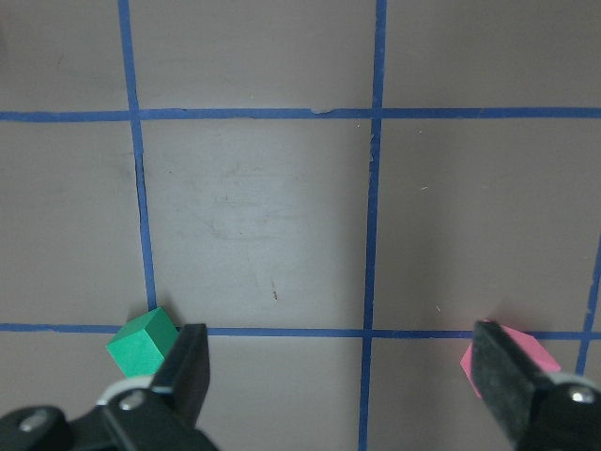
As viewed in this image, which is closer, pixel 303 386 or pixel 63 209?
pixel 63 209

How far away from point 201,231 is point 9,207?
0.674 ft

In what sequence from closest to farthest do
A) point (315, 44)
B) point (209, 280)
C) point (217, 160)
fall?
1. point (315, 44)
2. point (217, 160)
3. point (209, 280)

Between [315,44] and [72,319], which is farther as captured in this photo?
[72,319]

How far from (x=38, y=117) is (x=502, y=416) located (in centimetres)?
48.1

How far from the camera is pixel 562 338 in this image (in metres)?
0.48

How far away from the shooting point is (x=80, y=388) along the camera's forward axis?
51.9 centimetres

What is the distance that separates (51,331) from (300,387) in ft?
0.96

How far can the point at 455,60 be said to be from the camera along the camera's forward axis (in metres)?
0.41

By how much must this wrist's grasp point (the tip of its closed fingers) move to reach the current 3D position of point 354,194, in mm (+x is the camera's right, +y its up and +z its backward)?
(36, 70, -289)

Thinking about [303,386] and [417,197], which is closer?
[417,197]

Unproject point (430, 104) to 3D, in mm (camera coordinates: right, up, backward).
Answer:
(118, 115, -423)

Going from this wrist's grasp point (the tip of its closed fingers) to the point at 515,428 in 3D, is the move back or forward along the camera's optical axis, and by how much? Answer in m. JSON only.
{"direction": "back", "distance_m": 0.050}

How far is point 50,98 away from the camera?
43.4cm

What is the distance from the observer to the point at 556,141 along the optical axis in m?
0.43

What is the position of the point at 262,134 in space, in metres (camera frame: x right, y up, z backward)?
(-0.045, 0.089, -0.436)

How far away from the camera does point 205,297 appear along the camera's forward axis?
0.48 metres

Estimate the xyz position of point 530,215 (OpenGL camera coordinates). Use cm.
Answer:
(22.7, 0.9, -44.8)

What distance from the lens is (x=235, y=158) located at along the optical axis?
0.44 meters

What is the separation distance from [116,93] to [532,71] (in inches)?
15.75

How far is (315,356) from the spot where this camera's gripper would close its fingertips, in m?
0.36

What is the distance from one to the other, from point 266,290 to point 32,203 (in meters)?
0.26

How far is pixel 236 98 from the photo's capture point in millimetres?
428

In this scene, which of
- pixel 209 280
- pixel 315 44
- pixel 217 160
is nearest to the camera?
pixel 315 44

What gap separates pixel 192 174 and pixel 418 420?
0.38 meters

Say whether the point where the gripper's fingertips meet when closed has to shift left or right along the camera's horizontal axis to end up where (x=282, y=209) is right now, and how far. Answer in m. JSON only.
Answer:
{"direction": "left", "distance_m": 0.038}

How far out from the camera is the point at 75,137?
443mm
